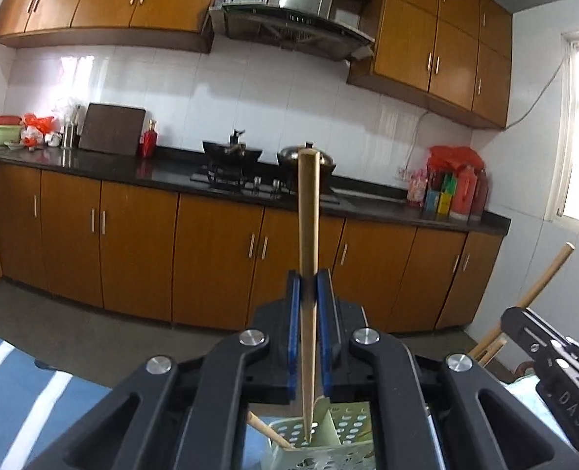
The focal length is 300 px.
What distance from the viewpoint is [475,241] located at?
160.1 centimetres

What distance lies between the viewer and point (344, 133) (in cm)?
185.7

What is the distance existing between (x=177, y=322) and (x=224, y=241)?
53.3 centimetres

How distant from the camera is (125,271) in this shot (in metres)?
1.313

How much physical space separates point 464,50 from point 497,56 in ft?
1.180

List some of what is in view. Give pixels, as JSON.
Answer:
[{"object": "green perforated caddy", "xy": [309, 469]}, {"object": "flat wooden utensil", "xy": [308, 229]}]

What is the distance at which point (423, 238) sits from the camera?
1522 millimetres

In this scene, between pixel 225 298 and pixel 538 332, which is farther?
pixel 225 298

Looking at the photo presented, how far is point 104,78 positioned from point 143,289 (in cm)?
135.7

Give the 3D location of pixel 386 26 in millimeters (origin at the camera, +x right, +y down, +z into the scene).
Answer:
(534, -1161, 1324)

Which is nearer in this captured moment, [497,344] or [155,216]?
[497,344]

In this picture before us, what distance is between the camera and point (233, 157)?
1.404 meters

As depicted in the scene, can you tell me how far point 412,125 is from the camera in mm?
1910

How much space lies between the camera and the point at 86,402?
0.313 meters

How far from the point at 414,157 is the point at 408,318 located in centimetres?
112.6

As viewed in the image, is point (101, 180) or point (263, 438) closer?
point (263, 438)

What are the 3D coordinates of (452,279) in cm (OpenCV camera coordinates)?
(99.4, 29.3, 165.2)

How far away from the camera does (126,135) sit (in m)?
1.573
